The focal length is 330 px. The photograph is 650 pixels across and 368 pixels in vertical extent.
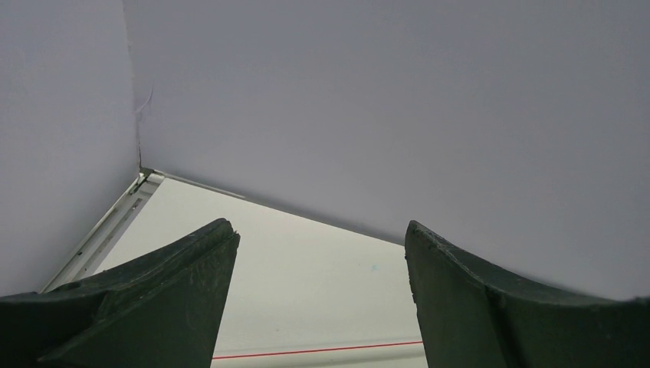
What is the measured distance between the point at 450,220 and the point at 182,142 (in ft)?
1.76

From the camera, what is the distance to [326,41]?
459mm

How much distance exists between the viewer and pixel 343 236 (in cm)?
67.2

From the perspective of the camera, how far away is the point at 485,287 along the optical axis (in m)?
0.07

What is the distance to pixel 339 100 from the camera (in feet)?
1.69

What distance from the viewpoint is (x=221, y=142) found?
60.2cm

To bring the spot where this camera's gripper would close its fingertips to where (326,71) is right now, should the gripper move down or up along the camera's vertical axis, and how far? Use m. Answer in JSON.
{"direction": "up", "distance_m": 0.187}

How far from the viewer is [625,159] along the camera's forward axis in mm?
520

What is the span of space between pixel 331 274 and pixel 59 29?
0.50m

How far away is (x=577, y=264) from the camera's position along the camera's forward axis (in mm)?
701

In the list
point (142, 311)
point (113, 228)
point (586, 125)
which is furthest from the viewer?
point (113, 228)

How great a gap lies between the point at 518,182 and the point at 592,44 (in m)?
0.23

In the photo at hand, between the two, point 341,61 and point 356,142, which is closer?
point 341,61

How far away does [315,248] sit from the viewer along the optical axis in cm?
63.0

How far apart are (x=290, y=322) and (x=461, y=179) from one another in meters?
0.38

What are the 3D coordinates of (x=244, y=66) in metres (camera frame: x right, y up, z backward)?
(-0.128, 0.183, -0.499)

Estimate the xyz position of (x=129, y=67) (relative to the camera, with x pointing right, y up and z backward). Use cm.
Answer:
(-31.7, 19.1, -52.3)

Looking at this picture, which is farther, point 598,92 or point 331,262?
point 331,262

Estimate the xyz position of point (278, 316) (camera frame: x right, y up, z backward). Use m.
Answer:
(-0.079, -0.198, -0.512)

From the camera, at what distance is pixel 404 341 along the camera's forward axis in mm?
542

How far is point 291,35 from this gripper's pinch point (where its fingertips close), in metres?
0.39

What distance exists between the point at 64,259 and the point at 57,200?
0.11 m

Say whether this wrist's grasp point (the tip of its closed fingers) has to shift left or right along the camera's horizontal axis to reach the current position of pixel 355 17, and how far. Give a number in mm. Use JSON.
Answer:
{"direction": "right", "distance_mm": 38}

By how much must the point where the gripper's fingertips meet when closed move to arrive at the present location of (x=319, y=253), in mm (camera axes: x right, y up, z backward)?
(-15, -106, -475)

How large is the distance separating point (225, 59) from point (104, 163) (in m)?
0.26

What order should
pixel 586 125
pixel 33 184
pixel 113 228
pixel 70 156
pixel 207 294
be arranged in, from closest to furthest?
pixel 207 294, pixel 33 184, pixel 70 156, pixel 586 125, pixel 113 228

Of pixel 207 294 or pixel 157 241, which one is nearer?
pixel 207 294
